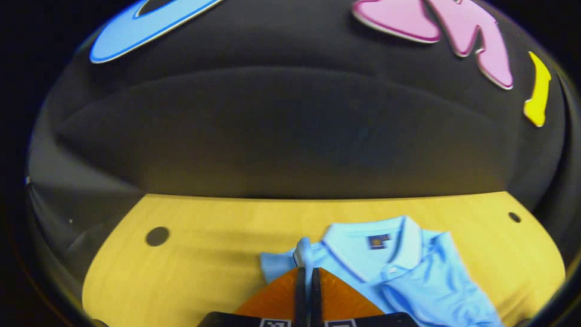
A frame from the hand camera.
Estimate the distance that separates pixel (277, 208) and pixel (227, 236).
A: 9.8 cm
B: 4.9 cm
A
If I'm looking through this camera, how far away is pixel (295, 74)?
A: 37.1 cm
B: 17.8 cm
C: 4.1 cm
D: 8.6 cm
B
which is deeper pixel (360, 133) or pixel (277, 208)
A: pixel (277, 208)
B: pixel (360, 133)
A
Report the depth value at pixel (183, 245).
A: 5.1 cm
B: 23.7 cm
C: 10.9 cm
B
At what distance from the camera does pixel (227, 236) appear?
A: 14.8 cm
B: 25.5 cm
B
